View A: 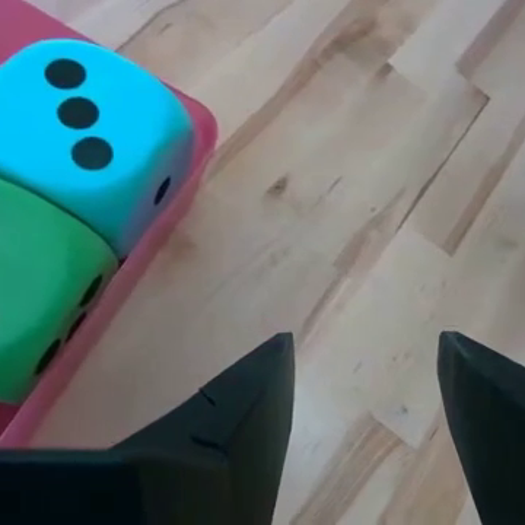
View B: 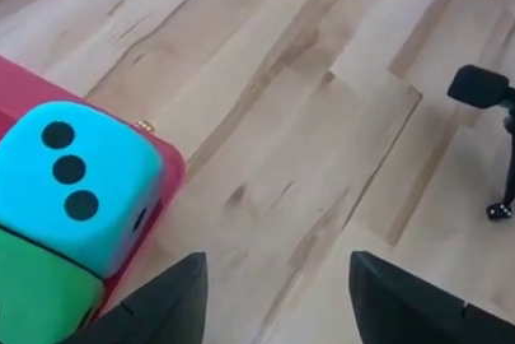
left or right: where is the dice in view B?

Left.

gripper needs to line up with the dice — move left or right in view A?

Left.

